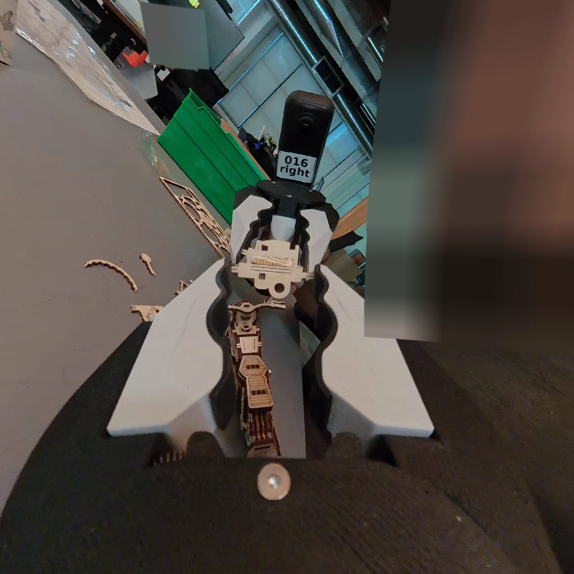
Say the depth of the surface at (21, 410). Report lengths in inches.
4.0 inches.
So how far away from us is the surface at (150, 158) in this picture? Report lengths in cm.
38.9 centimetres.
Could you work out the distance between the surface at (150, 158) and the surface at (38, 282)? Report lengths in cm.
31.2 centimetres.
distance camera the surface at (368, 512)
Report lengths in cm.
4.6 centimetres.
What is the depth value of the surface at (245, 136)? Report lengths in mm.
1752 millimetres.
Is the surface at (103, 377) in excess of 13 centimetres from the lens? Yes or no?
No.
